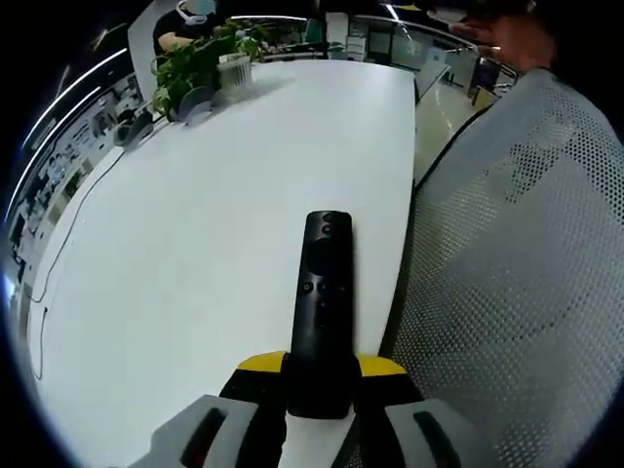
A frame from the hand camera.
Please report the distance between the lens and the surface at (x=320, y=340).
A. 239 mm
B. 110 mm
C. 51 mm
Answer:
B
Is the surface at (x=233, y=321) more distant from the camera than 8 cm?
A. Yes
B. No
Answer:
A
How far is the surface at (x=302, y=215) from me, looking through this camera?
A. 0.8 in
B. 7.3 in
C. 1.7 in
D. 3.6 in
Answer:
B
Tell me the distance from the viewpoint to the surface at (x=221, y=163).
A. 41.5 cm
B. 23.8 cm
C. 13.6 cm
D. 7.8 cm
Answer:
B
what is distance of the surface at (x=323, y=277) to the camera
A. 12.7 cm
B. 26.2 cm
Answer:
A
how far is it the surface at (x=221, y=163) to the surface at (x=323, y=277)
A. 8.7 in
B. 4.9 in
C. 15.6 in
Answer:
A
